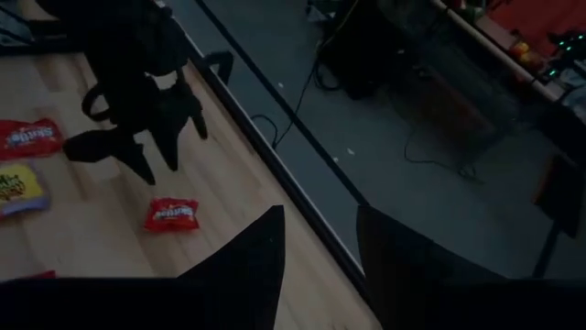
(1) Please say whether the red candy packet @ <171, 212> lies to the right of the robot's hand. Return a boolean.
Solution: False
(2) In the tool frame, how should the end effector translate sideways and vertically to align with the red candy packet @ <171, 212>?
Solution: 20.8 centimeters left, then 17.8 centimeters down.
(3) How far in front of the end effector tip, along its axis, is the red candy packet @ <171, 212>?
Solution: Roughly 32.0 centimeters.
